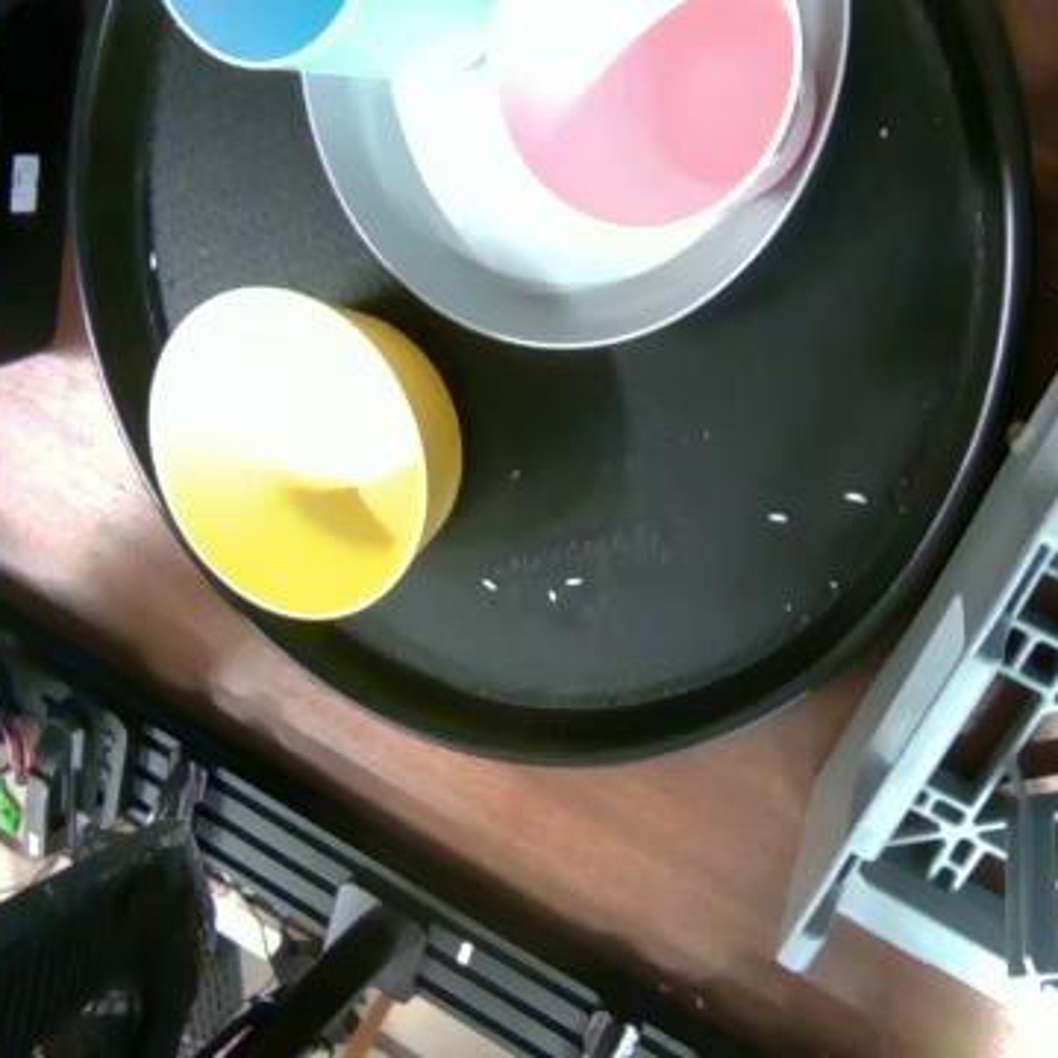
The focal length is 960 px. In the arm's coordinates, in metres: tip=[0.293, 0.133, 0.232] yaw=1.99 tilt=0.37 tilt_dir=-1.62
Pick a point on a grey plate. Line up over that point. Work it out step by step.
Grey plate: pixel (530, 312)
Going straight down, the gripper lands at: (896, 453)
Error right in the image ≈ -0.126 m
Error up in the image ≈ 0.043 m
Image right, in the arm's axes = (cos(yaw), sin(yaw)) = (cos(1.99), sin(1.99)) = (-0.407, 0.913)
Image up, in the arm's axes = (-sin(yaw), cos(yaw)) = (-0.913, -0.407)
Move = error right × image right + error up × image up = -0.126 × (-0.407, 0.913) + 0.043 × (-0.913, -0.407) = (0.012, -0.133) m
New position = tip + move = (0.293, 0.133) + (0.012, -0.133) = (0.305, 0.000) m
Distance to move = √(0.012² + (-0.133)²) = 0.134 m
Lined up before moving (within 0.02 m)? 0.134 ≥ 0.02, so no
